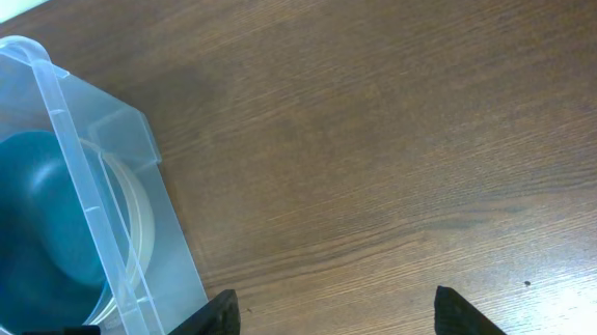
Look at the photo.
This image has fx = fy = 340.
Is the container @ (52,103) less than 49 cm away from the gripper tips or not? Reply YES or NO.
YES
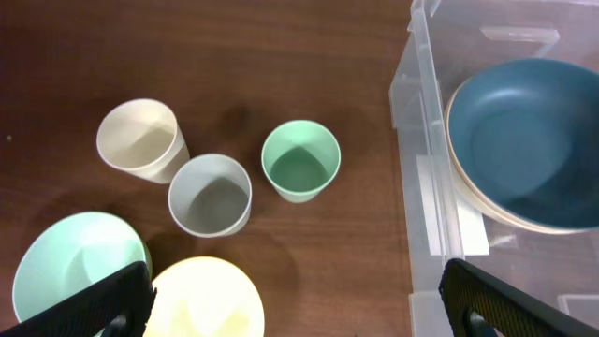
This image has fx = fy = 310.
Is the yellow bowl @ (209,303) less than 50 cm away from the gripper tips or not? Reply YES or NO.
YES
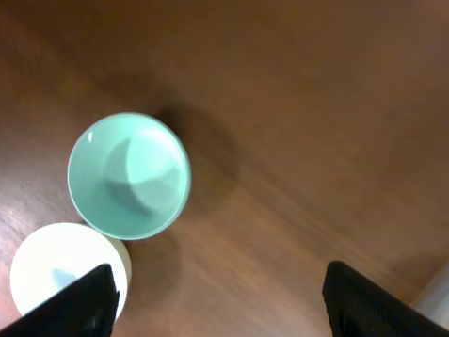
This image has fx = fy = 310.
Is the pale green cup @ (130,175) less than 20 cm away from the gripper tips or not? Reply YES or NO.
NO
